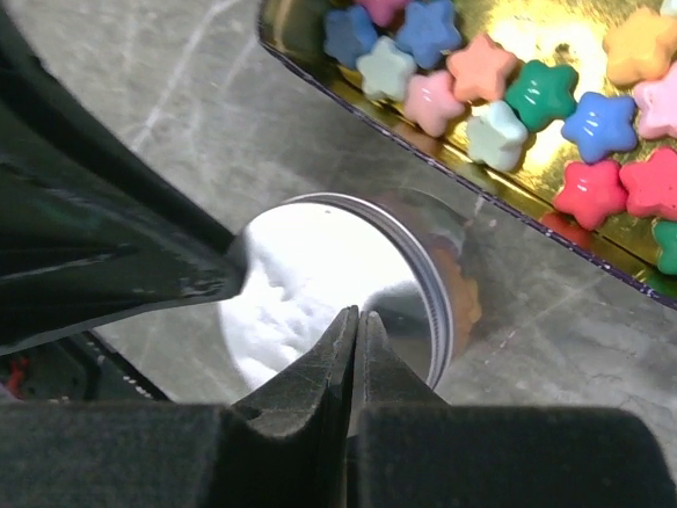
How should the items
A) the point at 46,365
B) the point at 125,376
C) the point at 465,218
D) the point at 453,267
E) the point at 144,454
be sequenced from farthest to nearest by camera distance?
the point at 46,365 → the point at 125,376 → the point at 465,218 → the point at 453,267 → the point at 144,454

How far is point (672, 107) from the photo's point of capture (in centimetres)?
14.3

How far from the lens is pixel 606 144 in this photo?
0.157 meters

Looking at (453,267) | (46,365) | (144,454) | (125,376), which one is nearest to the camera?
(144,454)

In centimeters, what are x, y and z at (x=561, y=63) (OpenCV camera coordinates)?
(7.7, -6.6, 16.8)

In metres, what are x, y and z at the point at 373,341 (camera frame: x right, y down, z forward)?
(0.008, 0.020, 0.114)

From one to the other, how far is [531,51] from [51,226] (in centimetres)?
16.2

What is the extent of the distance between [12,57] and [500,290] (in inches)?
6.93

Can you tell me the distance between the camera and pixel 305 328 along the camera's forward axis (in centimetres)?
16.5

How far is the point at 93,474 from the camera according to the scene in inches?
1.24

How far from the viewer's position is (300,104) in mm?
234

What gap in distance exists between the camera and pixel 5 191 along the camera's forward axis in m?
0.132

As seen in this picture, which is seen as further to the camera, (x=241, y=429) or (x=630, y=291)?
(x=630, y=291)

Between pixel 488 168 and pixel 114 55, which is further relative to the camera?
pixel 114 55

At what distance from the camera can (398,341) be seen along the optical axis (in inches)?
5.85

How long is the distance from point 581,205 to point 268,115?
149mm

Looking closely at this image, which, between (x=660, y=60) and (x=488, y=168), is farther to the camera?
(x=488, y=168)

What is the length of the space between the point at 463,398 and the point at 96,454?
0.202 m

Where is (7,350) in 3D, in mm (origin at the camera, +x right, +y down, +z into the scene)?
(-93, 27, 148)

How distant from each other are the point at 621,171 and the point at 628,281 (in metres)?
0.047

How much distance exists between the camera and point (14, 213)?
0.445 ft

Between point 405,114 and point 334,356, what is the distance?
0.387 feet

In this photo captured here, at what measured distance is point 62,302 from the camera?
15.5 centimetres
